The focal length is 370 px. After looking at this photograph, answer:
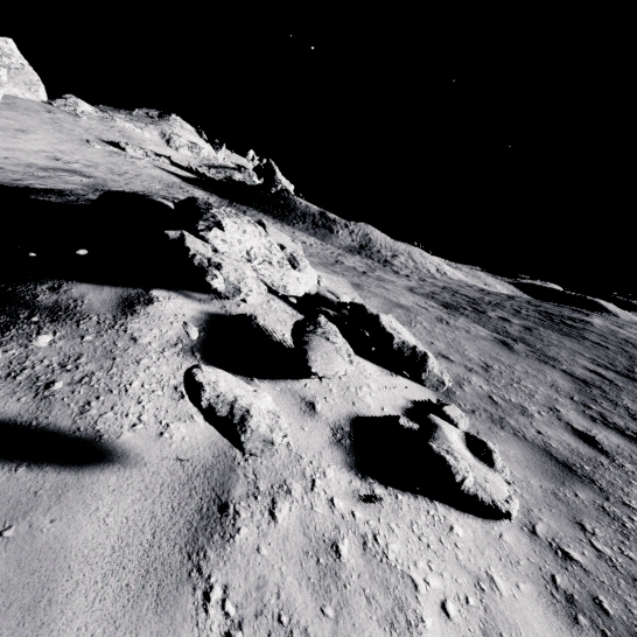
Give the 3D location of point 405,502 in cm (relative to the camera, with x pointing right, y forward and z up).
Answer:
(65, 278, -138)

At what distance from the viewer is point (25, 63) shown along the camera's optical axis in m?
40.4

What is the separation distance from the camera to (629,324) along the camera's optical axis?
19191 mm

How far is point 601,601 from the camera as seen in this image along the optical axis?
8.62 ft

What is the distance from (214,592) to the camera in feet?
5.63

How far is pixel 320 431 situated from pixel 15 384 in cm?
220

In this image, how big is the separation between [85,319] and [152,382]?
106 centimetres

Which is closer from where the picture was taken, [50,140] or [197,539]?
[197,539]

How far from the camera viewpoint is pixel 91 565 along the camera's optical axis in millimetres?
1605

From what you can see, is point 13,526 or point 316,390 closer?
point 13,526

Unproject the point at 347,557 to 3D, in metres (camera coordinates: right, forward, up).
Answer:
(0.17, 2.17, -1.41)

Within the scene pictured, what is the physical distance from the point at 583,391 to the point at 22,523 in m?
8.11

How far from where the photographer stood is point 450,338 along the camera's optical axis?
7979 mm

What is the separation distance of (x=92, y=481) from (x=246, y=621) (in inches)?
41.9

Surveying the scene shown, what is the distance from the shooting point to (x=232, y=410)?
207 centimetres

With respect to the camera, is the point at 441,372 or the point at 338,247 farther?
the point at 338,247

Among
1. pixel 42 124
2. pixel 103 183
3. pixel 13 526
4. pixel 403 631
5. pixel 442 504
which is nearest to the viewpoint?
pixel 13 526

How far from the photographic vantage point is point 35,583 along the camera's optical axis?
1.49 m

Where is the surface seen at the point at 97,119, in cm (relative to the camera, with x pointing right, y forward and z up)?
(-2506, 4211, 2248)

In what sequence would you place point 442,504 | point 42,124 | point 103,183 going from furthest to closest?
point 42,124 > point 103,183 > point 442,504

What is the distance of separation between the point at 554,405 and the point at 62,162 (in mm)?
28288

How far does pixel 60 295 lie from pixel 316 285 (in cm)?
355

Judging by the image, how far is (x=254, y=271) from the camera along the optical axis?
13.4ft
